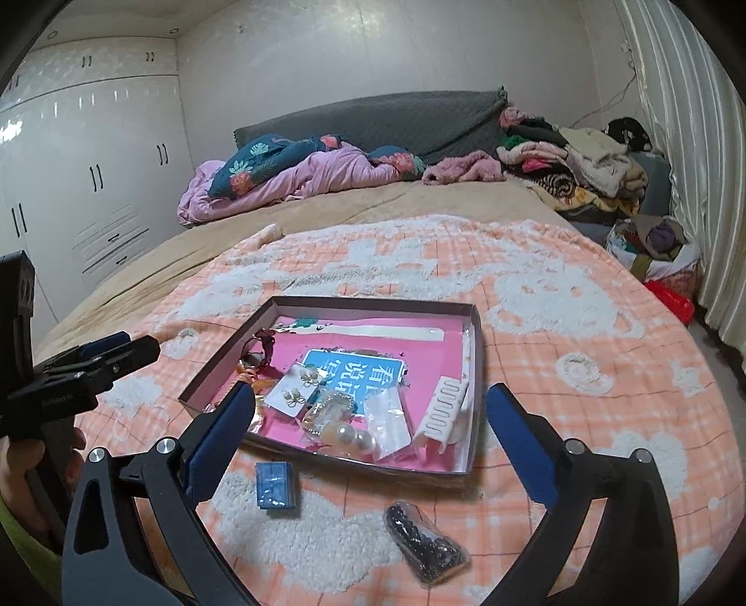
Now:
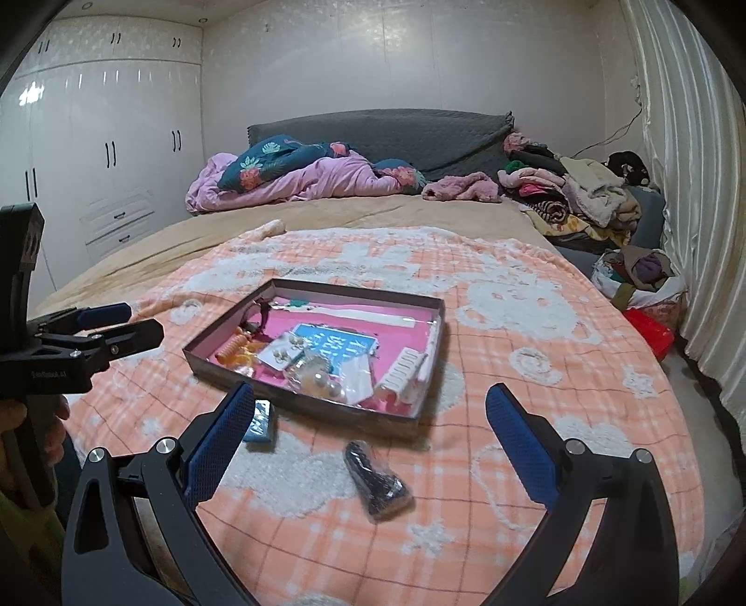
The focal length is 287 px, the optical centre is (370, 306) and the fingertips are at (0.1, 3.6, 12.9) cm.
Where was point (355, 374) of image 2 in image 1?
[386, 413]
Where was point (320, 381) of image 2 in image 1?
[345, 436]
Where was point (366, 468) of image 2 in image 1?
[414, 538]
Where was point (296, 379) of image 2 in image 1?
[315, 431]
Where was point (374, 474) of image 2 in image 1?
[424, 543]
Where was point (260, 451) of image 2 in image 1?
[284, 518]
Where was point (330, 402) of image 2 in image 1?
[361, 462]
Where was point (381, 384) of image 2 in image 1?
[421, 433]
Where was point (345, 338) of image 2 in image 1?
[366, 364]
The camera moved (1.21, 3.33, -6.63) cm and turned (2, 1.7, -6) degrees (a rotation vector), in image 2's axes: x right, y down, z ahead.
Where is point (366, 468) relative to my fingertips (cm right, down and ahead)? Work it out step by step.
Match in image 1: (414, 538)
Lens distortion: too large to triangulate
Depth ≈ 21.0 cm
Right of the camera ≈ -0.4 cm
Down from the camera ≈ 13.4 cm
From the fingertips = (right, down, depth) − fingertips = (-0.4, 13.4, 21.0) − (0.1, 3.6, 12.9) = (-0.5, 9.8, 8.1) cm
Between the fingers? no
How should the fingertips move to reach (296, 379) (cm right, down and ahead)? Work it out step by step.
Match in image 1: (315, 431)
Lens distortion: too large to triangulate
Depth ≈ 29.4 cm
Right of the camera ≈ -8.0 cm
Down from the camera ≈ 7.8 cm
From the fingertips = (right, down, depth) − fingertips = (-8.0, 7.8, 29.4) − (0.1, 3.6, 12.9) = (-8.1, 4.2, 16.5) cm
Between the fingers? no
